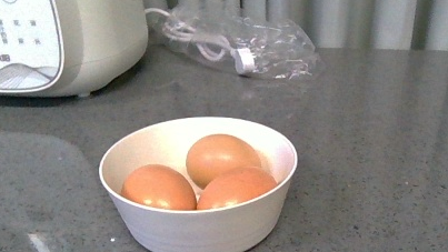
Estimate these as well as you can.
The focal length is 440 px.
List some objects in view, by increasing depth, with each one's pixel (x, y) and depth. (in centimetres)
1. brown egg: [235, 187]; 25.0 cm
2. brown egg: [155, 185]; 25.4 cm
3. brown egg: [212, 155]; 28.9 cm

